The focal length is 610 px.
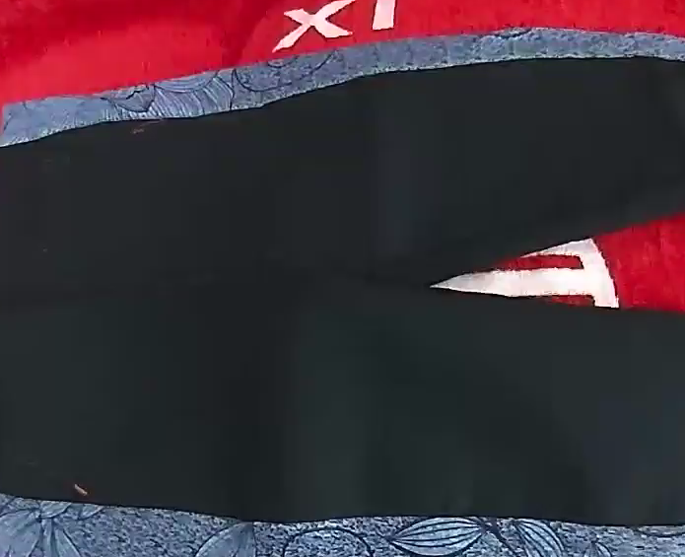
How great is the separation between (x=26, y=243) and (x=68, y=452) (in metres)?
0.159

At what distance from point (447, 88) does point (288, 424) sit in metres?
0.242

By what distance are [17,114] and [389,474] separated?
416 millimetres

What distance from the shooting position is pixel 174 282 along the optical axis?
366 millimetres

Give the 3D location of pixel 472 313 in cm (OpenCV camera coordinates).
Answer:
(6.8, 1.7, 31.4)

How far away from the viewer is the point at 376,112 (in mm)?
389

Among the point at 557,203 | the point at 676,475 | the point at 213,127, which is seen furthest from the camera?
the point at 213,127

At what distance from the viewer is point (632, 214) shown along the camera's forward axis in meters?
0.338

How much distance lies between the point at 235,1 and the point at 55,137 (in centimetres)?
19.5

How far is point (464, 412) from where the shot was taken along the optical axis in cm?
29.9

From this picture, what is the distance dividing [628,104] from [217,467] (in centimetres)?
35.1

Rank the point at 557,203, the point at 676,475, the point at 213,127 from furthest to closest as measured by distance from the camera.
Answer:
1. the point at 213,127
2. the point at 557,203
3. the point at 676,475

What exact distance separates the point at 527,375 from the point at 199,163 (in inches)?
9.92

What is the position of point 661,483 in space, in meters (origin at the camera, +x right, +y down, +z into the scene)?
(0.170, 0.100, 0.276)

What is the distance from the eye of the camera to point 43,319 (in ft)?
1.208

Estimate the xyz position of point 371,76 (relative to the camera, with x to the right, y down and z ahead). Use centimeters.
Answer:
(2.0, -14.1, 40.8)

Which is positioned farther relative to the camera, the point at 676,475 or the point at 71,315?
the point at 71,315

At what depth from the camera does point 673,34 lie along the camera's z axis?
1.360 ft

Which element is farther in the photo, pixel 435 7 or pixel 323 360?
pixel 435 7

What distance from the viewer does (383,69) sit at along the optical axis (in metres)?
0.411

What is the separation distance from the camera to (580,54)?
1.307 ft

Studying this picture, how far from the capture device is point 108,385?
13.52 inches

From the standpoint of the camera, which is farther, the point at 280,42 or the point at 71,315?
the point at 280,42
